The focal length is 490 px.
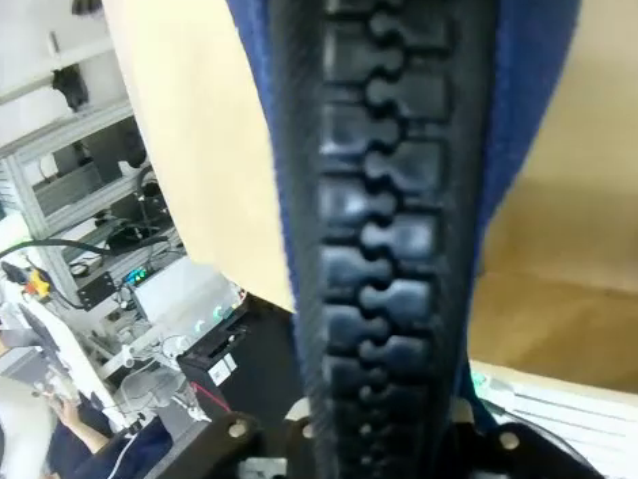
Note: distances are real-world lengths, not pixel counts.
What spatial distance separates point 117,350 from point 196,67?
6.077 feet

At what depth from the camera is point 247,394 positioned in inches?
74.52

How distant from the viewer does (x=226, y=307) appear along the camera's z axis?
7.125ft

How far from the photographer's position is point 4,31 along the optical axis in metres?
2.786

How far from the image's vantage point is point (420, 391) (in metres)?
0.065

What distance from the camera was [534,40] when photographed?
0.061 meters

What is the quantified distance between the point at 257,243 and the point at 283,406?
1857 mm

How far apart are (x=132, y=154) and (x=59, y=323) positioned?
2.445 feet

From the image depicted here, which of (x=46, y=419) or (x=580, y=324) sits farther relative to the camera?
(x=46, y=419)

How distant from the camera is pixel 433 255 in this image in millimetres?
57

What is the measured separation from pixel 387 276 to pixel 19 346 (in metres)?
2.716

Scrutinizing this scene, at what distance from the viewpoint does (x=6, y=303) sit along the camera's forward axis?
2.138 meters

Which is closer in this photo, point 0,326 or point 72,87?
point 0,326

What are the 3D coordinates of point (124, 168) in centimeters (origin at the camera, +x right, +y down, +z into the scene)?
(-76.3, -27.4, 179.0)

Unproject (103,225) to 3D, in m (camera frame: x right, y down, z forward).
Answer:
(-1.045, -0.068, 2.209)

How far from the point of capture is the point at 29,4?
240.0 centimetres

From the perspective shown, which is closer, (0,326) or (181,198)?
(181,198)

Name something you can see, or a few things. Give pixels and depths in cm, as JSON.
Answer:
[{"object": "navy pencil case", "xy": [387, 224], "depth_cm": 5.6}]
